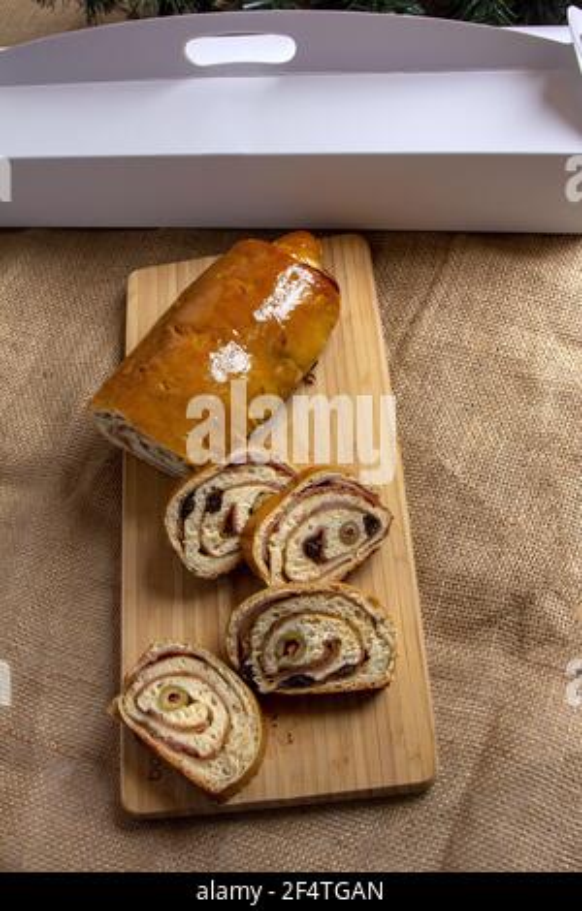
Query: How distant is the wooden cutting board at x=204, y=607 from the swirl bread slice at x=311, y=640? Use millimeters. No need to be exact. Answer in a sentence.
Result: That's roughly 77 mm.
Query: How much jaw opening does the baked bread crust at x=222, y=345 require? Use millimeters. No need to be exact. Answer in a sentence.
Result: I'd say 93 mm.
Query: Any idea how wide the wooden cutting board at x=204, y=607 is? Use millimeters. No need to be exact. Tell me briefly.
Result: Just about 180 mm.
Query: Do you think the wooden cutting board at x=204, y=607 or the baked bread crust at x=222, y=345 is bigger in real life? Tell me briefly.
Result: Going with the wooden cutting board.
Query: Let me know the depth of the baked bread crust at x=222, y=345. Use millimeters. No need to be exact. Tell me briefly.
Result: Roughly 1017 mm from the viewpoint.
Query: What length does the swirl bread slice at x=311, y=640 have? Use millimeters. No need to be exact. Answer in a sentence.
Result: My estimate is 102 mm.
